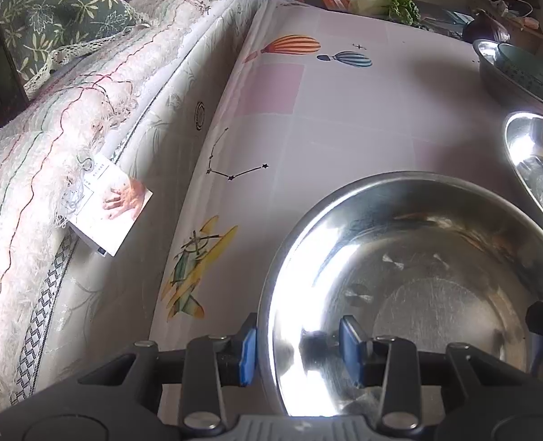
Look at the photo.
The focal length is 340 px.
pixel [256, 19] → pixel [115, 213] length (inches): 17
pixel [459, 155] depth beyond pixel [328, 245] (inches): 3
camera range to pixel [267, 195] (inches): 9
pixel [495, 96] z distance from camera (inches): 13
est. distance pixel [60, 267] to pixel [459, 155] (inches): 13
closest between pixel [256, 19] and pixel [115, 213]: pixel [115, 213]
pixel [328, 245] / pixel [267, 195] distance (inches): 3
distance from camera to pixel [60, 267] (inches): 9
